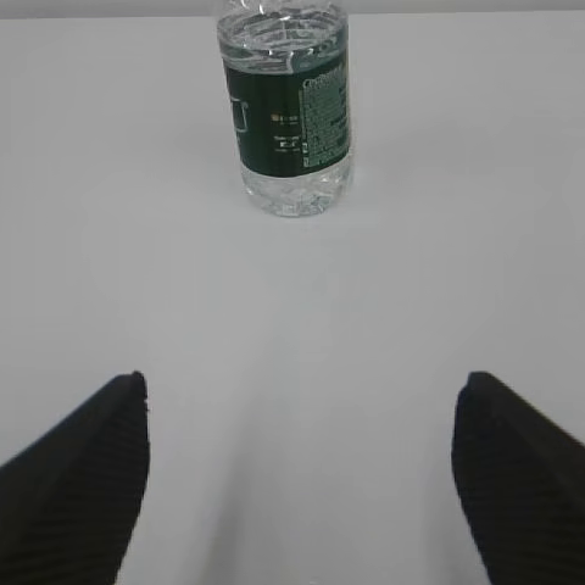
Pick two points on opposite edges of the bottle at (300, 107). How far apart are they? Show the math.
Real size ~ 5.6 cm
Endpoints: (232, 110), (348, 106)
Size in pixels = sqrt((348 - 232)**2 + (110 - 106)**2) = 116 px
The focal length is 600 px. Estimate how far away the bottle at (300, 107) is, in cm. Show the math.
Depth = focal length * real size / size in pixels = 600 * 5.6 / 116 = 29.0 cm
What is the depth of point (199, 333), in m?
0.26
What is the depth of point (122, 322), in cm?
26.9
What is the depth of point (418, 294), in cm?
26.9
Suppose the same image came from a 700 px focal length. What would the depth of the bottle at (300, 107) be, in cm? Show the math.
Depth = focal length * real size / size in pixels = 700 * 5.6 / 116 = 33.8 cm
